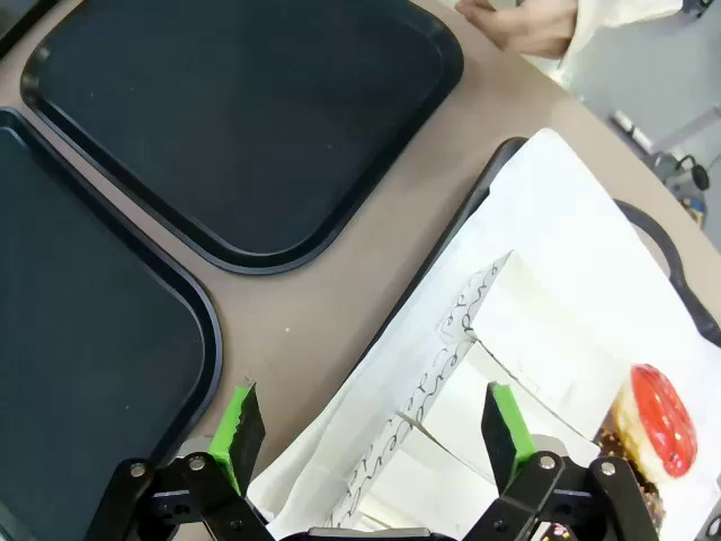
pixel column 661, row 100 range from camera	90 cm
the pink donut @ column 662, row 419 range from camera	20 cm
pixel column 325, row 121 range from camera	27 cm
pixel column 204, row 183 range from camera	25 cm
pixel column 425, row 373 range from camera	22 cm
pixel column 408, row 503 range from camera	20 cm
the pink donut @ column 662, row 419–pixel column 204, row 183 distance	34 cm
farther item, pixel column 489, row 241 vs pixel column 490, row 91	Pixel column 490, row 91
